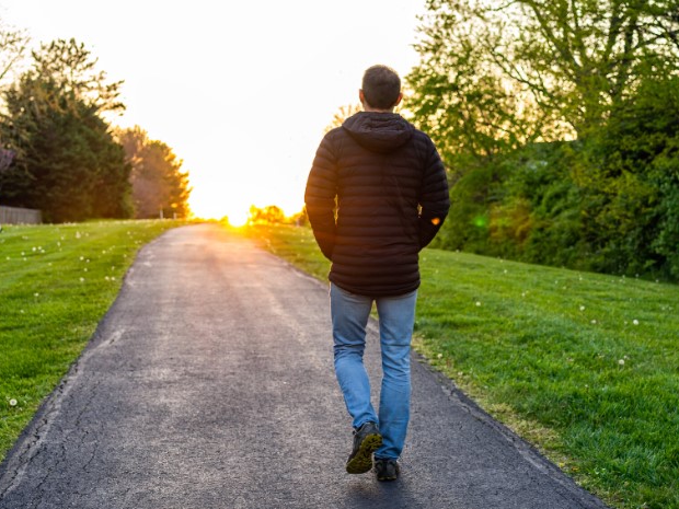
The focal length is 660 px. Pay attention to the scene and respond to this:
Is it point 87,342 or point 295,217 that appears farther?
point 295,217

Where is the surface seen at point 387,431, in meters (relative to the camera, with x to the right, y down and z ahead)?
(0.28, 1.05, 3.90)

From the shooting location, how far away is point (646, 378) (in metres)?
5.94

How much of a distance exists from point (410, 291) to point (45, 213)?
50.1 metres

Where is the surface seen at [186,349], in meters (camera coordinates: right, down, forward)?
(-1.66, 1.04, 7.16)

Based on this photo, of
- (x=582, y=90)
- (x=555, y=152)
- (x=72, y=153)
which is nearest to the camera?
(x=582, y=90)

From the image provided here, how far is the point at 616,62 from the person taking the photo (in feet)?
56.7

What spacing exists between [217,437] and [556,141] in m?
20.7

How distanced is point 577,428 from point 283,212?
2104 inches

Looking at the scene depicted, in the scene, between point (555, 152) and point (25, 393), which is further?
point (555, 152)

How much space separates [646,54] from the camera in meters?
16.4

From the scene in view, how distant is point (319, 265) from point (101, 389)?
9509 mm

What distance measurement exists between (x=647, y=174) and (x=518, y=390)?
15183mm

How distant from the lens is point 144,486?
3801 millimetres

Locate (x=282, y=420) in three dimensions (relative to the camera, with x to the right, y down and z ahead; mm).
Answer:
(-432, 1251, 4944)

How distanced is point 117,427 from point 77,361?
212 cm

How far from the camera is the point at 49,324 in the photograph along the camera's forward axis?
27.1 feet

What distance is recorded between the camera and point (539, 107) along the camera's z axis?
23.6 m

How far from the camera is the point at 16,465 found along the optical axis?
410cm

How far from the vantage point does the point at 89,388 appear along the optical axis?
5738 millimetres

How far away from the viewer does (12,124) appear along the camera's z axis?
36.5m

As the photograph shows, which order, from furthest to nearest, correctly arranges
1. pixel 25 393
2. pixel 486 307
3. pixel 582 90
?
pixel 582 90, pixel 486 307, pixel 25 393

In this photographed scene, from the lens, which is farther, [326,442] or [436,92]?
[436,92]
